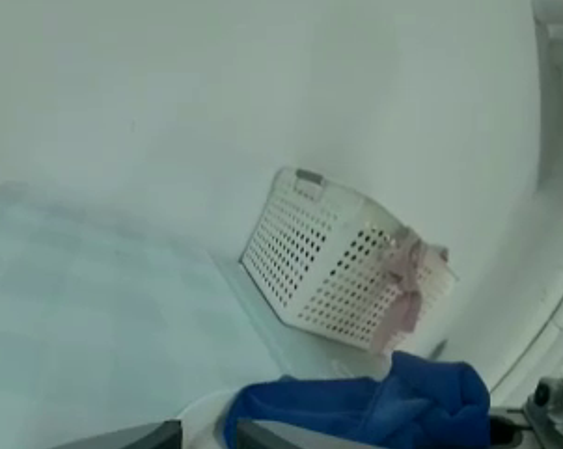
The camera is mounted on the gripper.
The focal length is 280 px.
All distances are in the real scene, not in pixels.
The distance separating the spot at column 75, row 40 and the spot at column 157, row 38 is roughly 130 mm.
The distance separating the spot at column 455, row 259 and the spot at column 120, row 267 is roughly 1034 mm.
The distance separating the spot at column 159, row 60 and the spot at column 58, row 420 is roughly 496 mm.
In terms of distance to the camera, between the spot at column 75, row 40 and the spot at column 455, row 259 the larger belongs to the spot at column 455, row 259.
